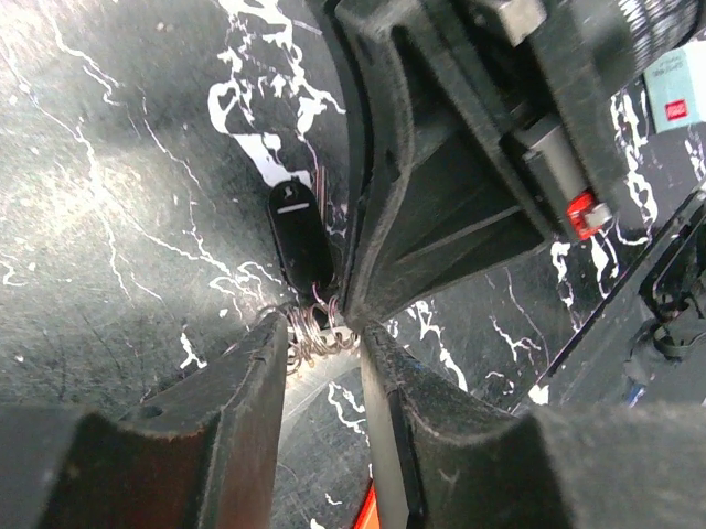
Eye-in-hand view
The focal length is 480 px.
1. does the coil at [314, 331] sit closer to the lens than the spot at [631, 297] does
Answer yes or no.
Yes.
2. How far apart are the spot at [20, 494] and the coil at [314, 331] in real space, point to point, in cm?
17.4
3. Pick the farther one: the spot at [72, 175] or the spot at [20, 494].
spot at [72, 175]
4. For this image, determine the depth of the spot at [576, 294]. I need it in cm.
30.4
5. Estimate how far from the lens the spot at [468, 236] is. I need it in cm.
16.7
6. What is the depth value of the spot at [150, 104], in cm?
17.3
